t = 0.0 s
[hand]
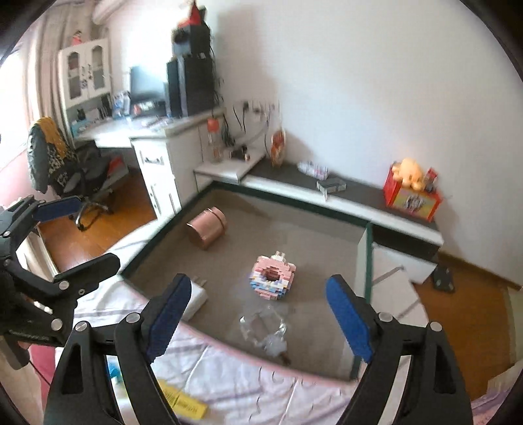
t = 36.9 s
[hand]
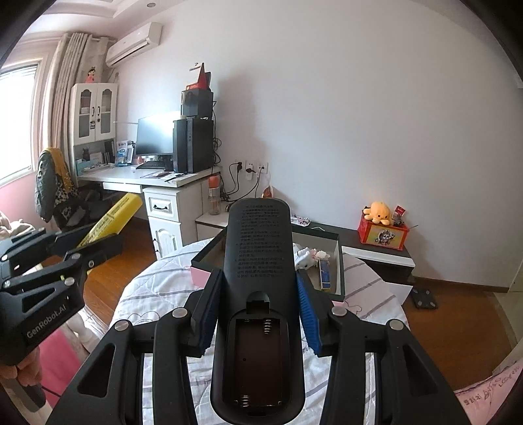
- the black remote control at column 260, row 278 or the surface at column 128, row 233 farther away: surface at column 128, row 233
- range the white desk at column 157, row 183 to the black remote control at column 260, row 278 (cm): 116.4
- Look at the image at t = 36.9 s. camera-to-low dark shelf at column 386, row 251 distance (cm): 106.8
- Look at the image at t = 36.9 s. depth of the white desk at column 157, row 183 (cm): 107.1
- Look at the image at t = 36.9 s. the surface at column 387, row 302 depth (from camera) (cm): 32.2
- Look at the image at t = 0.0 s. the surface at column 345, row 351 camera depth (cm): 17.6
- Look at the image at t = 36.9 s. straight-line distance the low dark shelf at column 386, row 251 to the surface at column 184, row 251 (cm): 115.7
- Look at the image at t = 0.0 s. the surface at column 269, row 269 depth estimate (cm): 24.3
